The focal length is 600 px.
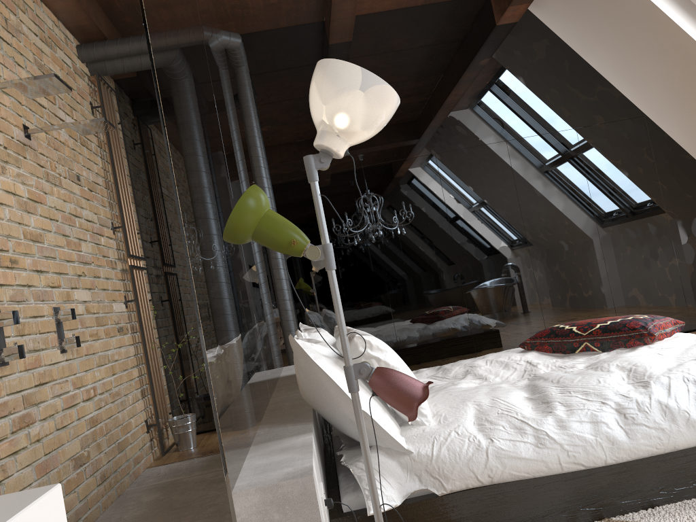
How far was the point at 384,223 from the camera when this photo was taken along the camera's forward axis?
5328 mm

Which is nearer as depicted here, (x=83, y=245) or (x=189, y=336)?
(x=83, y=245)

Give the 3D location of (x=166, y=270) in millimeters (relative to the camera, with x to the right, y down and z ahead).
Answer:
(-1565, 79, 5187)

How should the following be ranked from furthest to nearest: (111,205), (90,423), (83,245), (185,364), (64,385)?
(185,364) → (111,205) → (83,245) → (90,423) → (64,385)

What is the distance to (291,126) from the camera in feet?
17.5

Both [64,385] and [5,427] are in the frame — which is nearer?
[5,427]

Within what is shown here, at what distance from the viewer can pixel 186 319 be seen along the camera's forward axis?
5173 millimetres

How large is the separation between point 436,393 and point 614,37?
394 centimetres

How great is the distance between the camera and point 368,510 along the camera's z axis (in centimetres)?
192

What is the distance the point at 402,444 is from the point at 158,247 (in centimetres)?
371

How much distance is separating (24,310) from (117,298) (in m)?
1.43

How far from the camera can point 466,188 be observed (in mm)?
5394

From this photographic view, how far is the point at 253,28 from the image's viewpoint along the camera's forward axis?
5289 mm

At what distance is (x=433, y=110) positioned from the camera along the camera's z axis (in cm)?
542

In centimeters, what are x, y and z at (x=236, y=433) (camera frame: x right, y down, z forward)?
(-32, 50, 174)

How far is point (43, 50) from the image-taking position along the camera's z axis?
373 centimetres

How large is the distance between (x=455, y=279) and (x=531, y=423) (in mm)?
3258

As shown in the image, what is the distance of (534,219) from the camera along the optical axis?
17.8 ft

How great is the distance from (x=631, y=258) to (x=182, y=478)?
4.20m

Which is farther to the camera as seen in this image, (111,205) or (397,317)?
(397,317)

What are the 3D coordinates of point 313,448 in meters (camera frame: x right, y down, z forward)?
(-0.10, 0.57, 1.84)

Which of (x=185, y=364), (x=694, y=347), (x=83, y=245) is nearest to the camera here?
(x=694, y=347)

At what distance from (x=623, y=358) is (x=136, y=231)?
11.9 feet
